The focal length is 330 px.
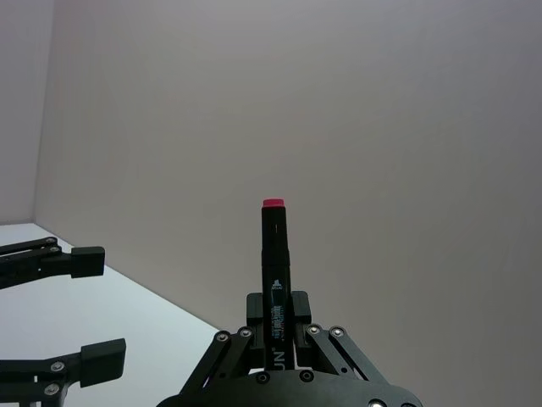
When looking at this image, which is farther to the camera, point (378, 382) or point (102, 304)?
point (102, 304)

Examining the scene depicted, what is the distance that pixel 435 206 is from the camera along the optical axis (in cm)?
37.2

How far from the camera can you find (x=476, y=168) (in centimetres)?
35.0

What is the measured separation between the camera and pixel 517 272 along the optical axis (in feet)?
1.11

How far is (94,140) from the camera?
65.2 cm

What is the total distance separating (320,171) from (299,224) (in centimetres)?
7.7

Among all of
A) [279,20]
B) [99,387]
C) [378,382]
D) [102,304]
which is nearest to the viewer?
[378,382]

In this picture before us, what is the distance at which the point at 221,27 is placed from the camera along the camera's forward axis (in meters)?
0.49

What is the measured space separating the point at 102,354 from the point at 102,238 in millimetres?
576

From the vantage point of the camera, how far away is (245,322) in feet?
1.67

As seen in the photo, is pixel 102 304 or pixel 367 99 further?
pixel 102 304

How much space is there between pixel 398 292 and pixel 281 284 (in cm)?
29.6

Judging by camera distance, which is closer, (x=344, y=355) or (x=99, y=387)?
(x=344, y=355)

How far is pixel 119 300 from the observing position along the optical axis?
1.769 feet

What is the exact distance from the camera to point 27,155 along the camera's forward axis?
0.71 metres

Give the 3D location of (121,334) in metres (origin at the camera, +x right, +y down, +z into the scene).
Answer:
(-0.205, 0.182, 0.461)

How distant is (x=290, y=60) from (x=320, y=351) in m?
0.40

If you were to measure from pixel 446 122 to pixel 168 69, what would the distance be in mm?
424

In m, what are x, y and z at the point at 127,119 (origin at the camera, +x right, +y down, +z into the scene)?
(-0.256, -0.153, 0.601)

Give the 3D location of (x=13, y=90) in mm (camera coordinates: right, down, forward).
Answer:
(-504, -224, 651)

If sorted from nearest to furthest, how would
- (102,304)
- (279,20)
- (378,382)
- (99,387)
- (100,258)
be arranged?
(378,382), (100,258), (99,387), (279,20), (102,304)

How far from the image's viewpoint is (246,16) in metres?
0.47

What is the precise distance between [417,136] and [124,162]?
0.50 m
